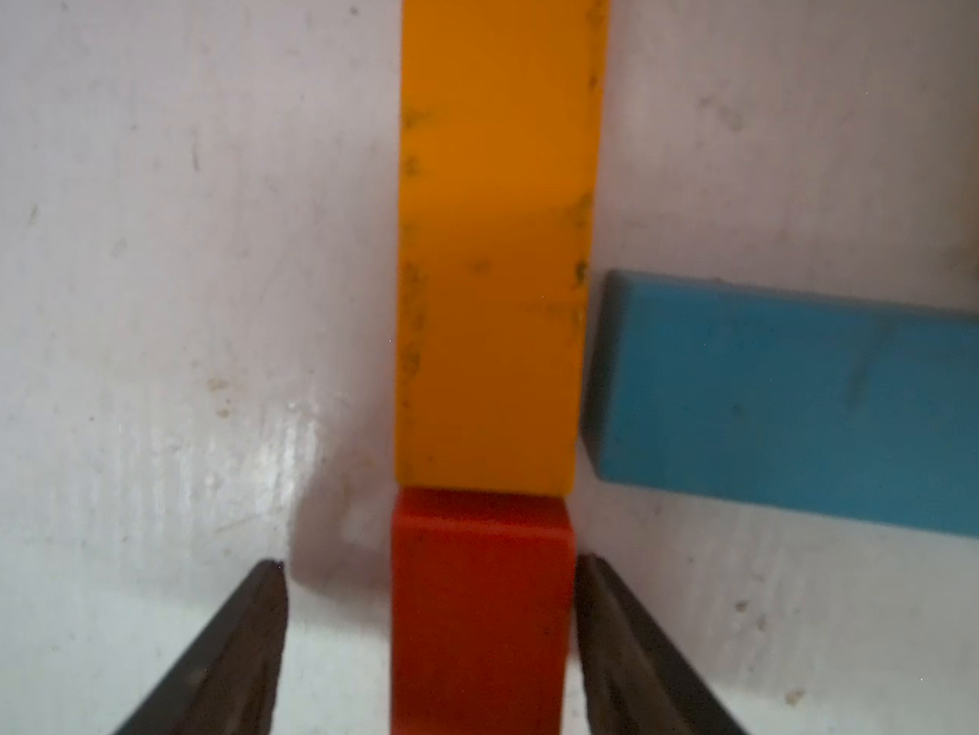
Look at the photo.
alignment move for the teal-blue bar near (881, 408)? right 2.5 inches, then up 1.6 inches
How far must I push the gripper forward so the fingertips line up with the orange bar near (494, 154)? 0.5 inches
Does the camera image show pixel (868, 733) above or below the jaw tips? below
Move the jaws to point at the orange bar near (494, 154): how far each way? right 0.2 inches, then up 2.8 inches
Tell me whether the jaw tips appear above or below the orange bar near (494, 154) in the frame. below
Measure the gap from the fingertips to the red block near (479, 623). 0.5 inches
